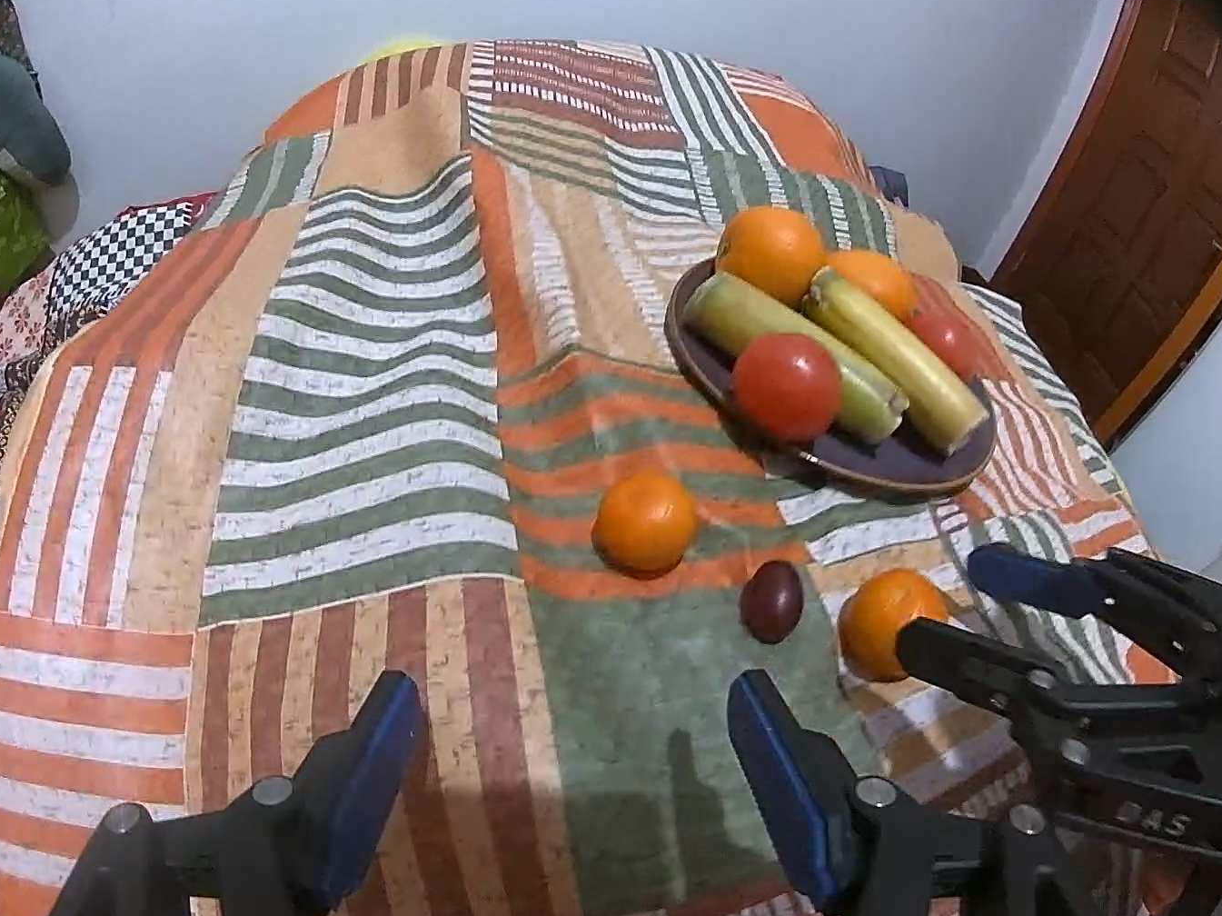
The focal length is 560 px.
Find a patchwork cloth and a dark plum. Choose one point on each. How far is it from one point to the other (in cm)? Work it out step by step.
Patchwork cloth: pixel (358, 460), depth ~ 20.1 cm
Dark plum: pixel (771, 601), depth ~ 17.5 cm
Difference in the image plane ~ 15.6 cm
Depth difference = 20.1 - 17.5 = 2.6 cm
Straight-line distance = sqrt(difference in the image plane**2 + depth difference**2) = sqrt(15.6**2 + 2.6**2) = 15.8 cm
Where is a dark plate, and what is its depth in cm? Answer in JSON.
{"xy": [876, 469], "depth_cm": 22.3}
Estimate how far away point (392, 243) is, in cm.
28.5
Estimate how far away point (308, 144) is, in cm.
32.7
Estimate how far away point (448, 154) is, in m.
0.291
